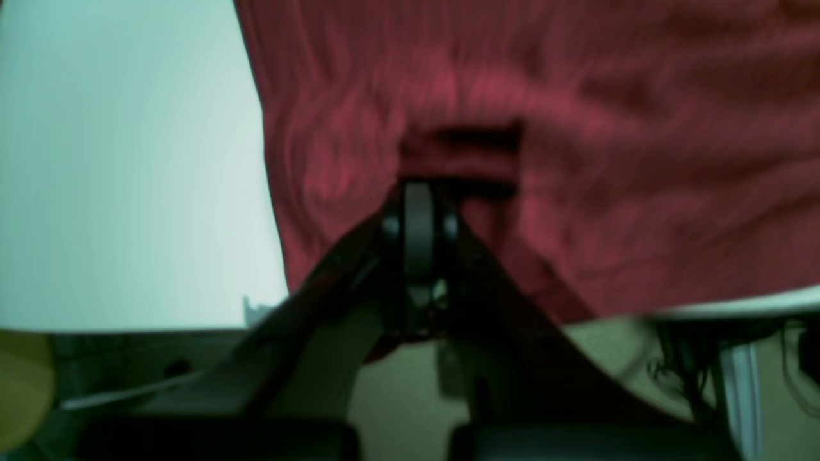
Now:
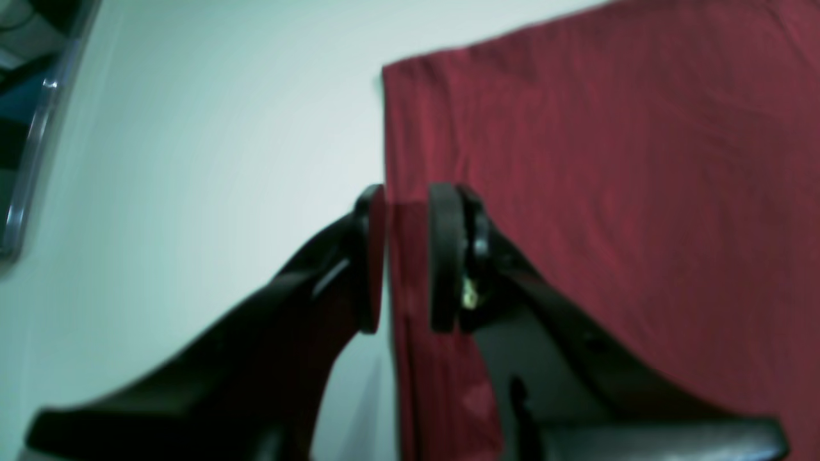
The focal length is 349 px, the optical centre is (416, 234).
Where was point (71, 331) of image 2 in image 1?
out of view
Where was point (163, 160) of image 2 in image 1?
out of view
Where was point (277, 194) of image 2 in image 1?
out of view
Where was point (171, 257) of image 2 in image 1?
out of view
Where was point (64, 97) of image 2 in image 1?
out of view
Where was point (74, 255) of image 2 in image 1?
out of view
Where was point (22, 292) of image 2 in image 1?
out of view
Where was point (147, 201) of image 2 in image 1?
out of view
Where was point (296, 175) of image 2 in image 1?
out of view
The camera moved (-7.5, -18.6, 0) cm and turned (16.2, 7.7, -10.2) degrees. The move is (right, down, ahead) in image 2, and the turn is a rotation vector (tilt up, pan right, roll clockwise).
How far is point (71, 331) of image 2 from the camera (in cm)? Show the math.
Same point in image 1: out of view, so can't triangulate
Estimated depth ≈ 22.9 cm
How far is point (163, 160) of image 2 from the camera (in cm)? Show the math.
Same point in image 1: out of view, so can't triangulate
Estimated depth ≈ 24.5 cm
